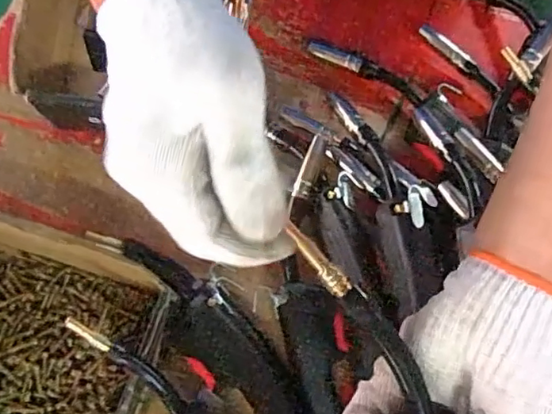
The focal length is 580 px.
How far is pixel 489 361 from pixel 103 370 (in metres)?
0.315

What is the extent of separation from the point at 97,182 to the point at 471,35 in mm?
391

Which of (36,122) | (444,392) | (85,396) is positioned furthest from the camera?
(36,122)

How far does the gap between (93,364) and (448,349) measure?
30.6cm

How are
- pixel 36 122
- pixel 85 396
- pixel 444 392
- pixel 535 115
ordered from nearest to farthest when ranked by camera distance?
pixel 444 392, pixel 535 115, pixel 85 396, pixel 36 122

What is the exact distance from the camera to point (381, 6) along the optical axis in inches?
23.23

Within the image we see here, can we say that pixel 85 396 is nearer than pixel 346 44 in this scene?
Yes

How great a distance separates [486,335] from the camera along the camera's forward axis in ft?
0.789

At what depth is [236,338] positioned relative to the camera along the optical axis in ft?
1.452

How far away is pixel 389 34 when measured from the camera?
0.580 meters

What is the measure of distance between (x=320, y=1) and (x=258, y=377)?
374 mm

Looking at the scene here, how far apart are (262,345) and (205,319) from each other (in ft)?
0.157

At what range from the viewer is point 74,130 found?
0.547 meters

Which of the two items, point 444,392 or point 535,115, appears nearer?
point 444,392

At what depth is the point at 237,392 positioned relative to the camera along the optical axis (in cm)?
43.1

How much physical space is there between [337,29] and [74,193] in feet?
0.971

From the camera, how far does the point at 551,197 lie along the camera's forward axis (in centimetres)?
25.2

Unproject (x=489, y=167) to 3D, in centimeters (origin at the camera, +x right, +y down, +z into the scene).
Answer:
(17.1, -3.0, 45.4)

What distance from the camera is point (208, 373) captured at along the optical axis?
1.414 feet

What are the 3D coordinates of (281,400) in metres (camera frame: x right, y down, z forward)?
(0.005, 0.146, 0.431)

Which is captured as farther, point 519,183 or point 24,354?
point 24,354

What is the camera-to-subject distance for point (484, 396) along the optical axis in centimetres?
23.9

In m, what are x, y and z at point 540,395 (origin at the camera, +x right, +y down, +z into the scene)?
(0.106, 0.075, 0.222)
